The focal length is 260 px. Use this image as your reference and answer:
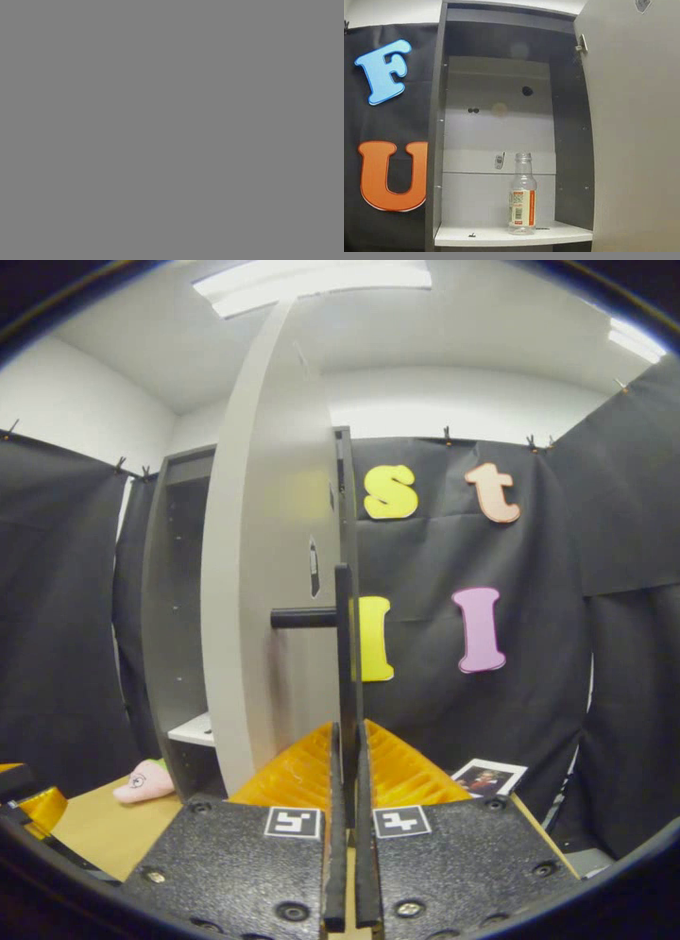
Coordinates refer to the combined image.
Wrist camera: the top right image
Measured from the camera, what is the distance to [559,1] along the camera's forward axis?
5.711ft

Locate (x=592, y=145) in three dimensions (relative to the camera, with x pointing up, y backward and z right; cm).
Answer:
(-4.5, -57.0, 18.6)

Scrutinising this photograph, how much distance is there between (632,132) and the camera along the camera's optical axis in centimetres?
42.8

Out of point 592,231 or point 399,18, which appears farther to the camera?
point 399,18

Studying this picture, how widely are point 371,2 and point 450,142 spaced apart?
5.806ft

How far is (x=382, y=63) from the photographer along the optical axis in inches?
37.78

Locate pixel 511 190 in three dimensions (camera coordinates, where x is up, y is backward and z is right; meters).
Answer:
(-0.156, -0.536, 0.001)

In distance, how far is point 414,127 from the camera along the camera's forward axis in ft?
2.968

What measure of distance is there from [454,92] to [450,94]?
1.5 centimetres

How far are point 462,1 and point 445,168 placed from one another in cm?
51.4

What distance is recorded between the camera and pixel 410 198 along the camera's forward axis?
81.6cm

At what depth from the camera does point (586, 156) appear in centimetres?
59.7

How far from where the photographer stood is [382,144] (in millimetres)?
858

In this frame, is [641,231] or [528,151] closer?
[641,231]

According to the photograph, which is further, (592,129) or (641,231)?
(592,129)

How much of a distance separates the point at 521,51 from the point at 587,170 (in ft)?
1.419

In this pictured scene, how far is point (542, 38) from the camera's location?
2.127ft
